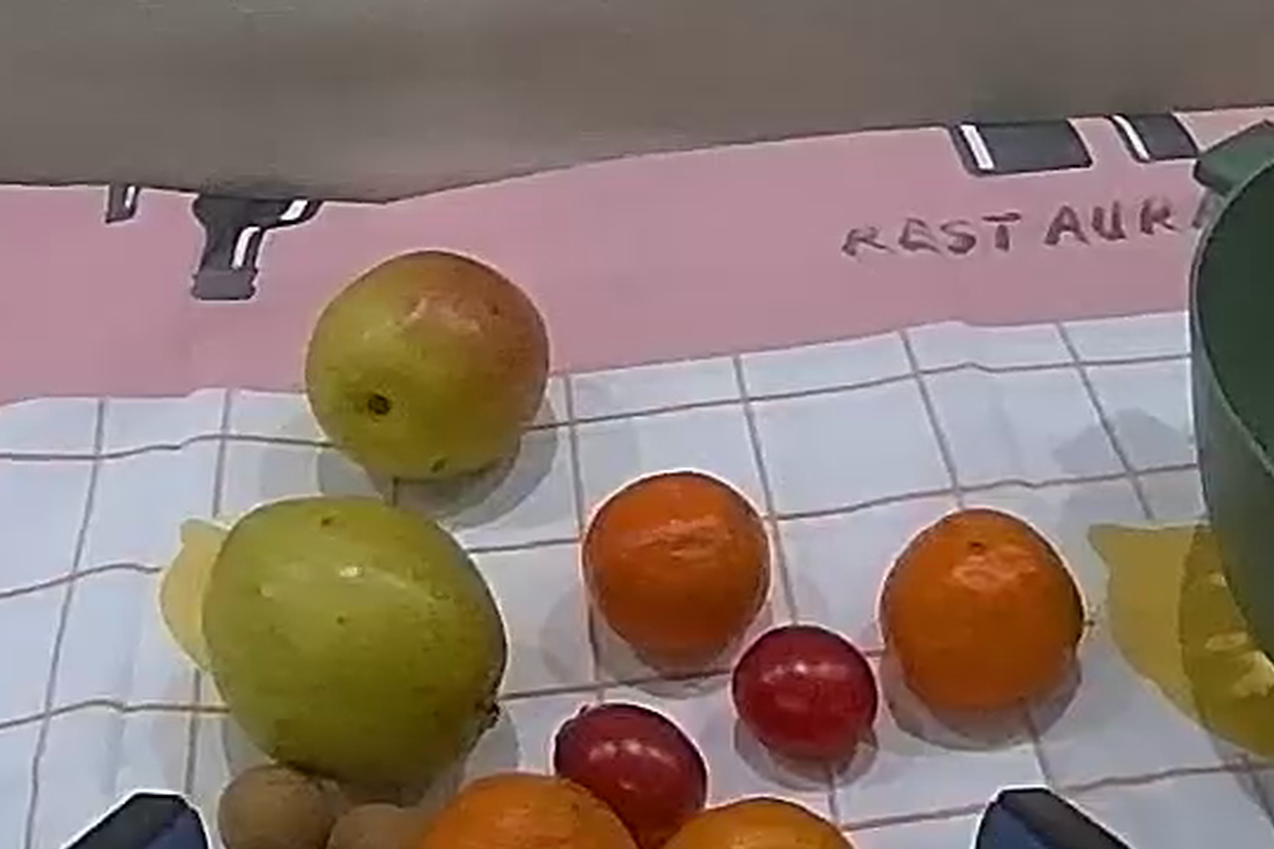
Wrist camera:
To fit around the pear at [348, 625], the fingers should spread 2.7 in.
The distance separating the tomato at [809, 689] and the pear at [348, 625] is roughly 4.1 in.
